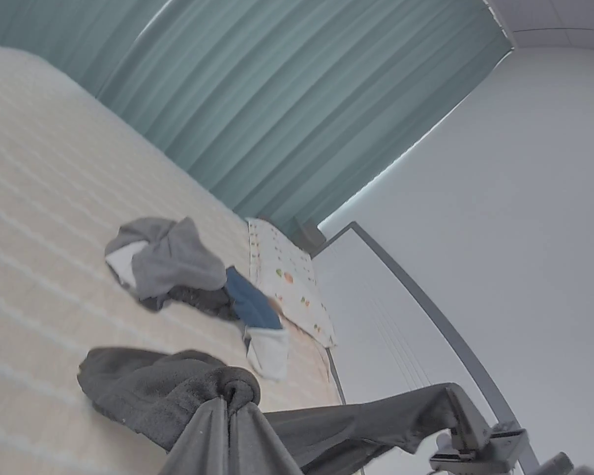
Q: Relative to pixel (38, 125), how far back does pixel (454, 245) sit? Don't use digits.
A: Twenty-one inches
Q: Which of these two is further from the camera: pixel (291, 366), pixel (85, 193)?
A: Pixel (291, 366)
Q: What's the camera depth reading for pixel (268, 56)? Don't use digits.
A: Fifty-four inches
Q: Which lies at a shorter distance from the camera: pixel (429, 384) or pixel (183, 177)?
A: Pixel (429, 384)
Q: dist pixel (183, 177) to pixel (291, 366)? Don't use digits.
A: Thirty-eight inches
Q: what's the real distance pixel (38, 125) to pixel (268, 56)
Don't use digits.
A: Fifty-one inches
